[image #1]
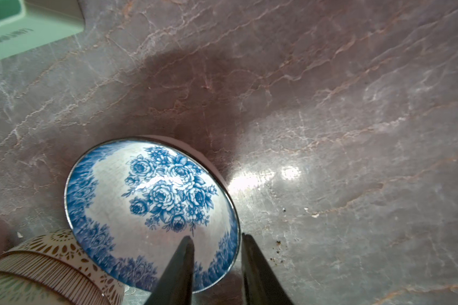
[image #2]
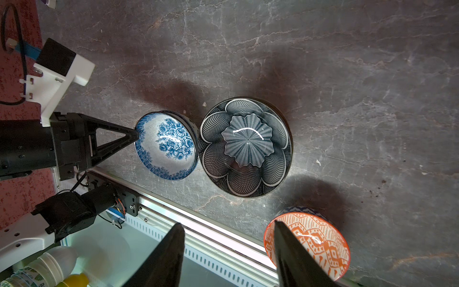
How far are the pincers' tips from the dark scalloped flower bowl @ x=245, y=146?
14.8 cm
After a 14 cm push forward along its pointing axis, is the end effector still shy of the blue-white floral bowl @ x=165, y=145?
yep
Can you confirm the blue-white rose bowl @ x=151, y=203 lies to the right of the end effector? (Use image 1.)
nope
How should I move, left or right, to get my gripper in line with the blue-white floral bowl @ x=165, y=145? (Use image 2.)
left
